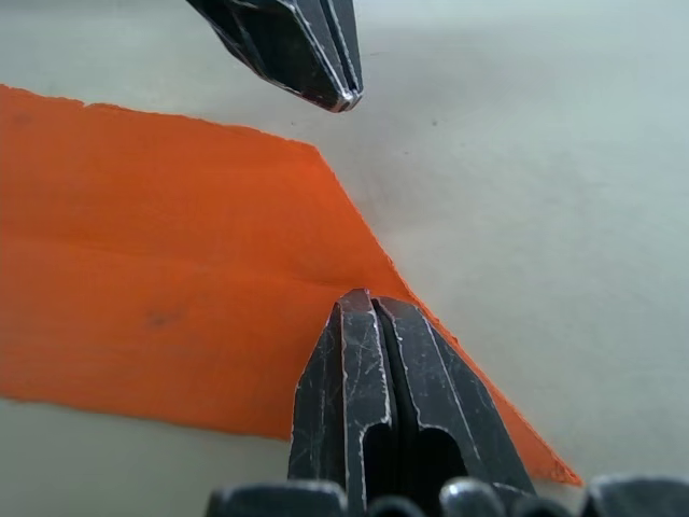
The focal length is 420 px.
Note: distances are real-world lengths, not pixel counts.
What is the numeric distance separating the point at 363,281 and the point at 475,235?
38 mm

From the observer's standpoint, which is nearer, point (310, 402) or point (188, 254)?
point (310, 402)

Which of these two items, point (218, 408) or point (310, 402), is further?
point (218, 408)

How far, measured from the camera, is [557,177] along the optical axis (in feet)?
0.451

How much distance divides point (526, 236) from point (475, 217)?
0.052 ft

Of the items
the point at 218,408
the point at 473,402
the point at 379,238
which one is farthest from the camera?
the point at 379,238

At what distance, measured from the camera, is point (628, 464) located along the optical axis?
0.291ft

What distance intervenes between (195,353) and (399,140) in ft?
0.306

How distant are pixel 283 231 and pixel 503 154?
80 mm

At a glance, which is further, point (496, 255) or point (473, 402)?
point (496, 255)

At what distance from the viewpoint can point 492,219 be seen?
127 mm

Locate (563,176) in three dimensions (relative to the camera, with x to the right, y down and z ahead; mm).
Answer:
(72, -26, 138)

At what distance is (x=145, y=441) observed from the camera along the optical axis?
87 mm

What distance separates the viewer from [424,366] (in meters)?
0.066

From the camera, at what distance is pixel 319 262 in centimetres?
11.1

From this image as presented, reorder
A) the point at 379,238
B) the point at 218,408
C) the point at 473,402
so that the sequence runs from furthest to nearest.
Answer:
1. the point at 379,238
2. the point at 218,408
3. the point at 473,402

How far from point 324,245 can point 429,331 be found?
0.151 feet

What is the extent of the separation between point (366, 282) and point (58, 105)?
123 mm

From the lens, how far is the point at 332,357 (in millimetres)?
70

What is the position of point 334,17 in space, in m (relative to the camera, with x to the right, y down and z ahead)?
(-0.002, -0.050, 0.088)

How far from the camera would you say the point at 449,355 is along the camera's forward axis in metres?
0.070

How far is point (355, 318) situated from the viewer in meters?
0.077

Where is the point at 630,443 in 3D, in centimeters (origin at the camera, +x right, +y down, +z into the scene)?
(6.3, 4.2, 9.2)
